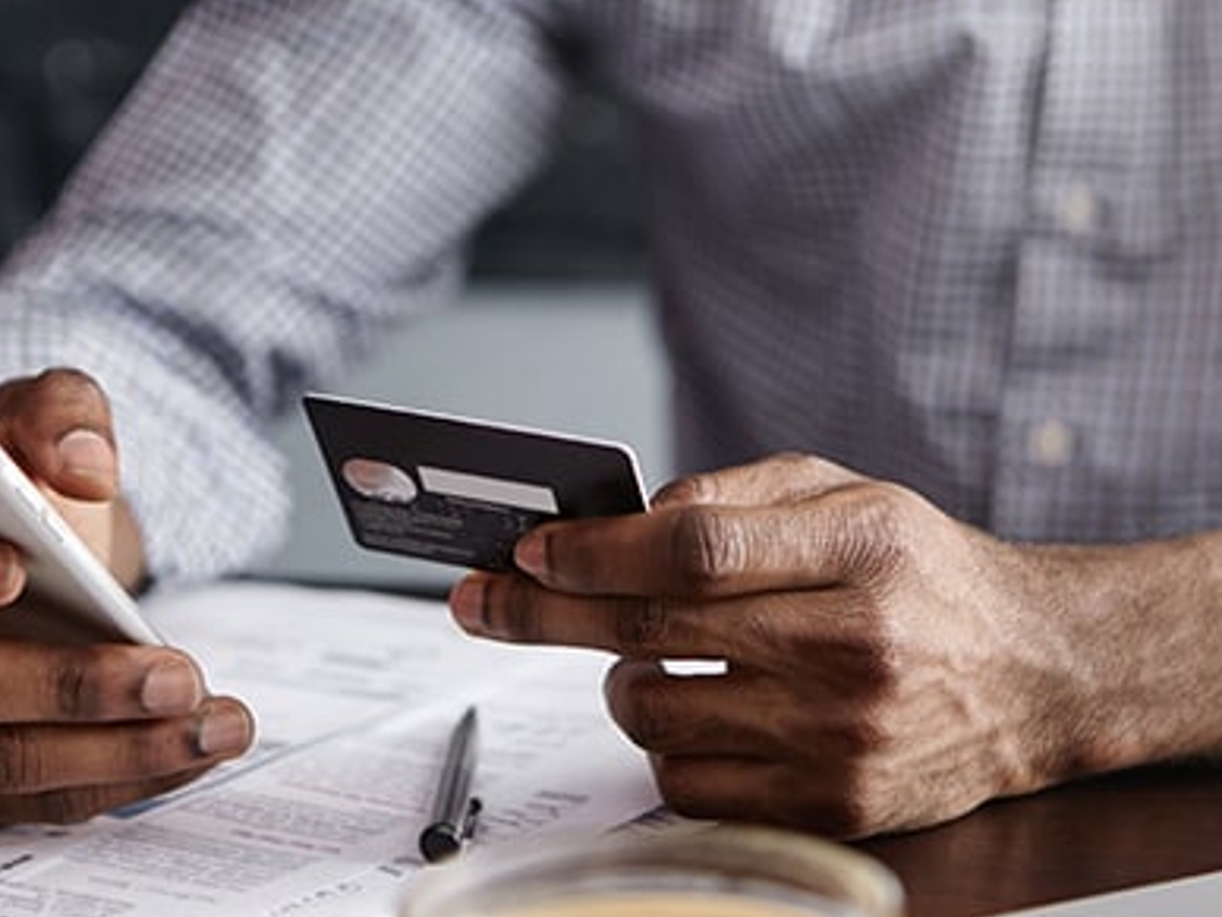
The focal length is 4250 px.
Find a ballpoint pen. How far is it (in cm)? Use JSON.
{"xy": [455, 795], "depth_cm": 108.0}
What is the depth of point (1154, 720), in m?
1.10
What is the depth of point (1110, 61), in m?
1.42
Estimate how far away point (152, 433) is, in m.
1.35
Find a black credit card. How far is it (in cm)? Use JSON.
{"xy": [461, 480], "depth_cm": 103.2}
